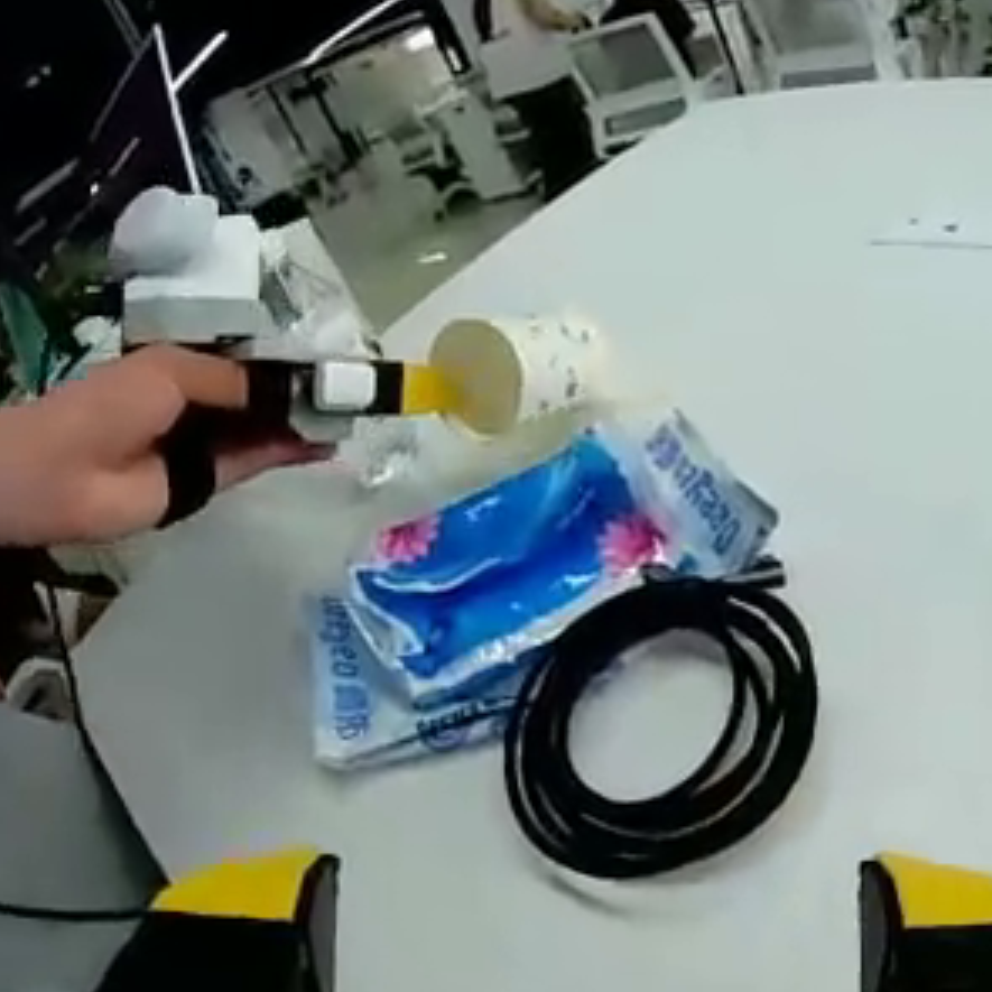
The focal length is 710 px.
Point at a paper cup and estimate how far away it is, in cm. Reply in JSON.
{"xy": [519, 368], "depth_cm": 33.5}
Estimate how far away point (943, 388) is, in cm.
31.9
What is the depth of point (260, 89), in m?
4.081
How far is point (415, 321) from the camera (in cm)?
67.4
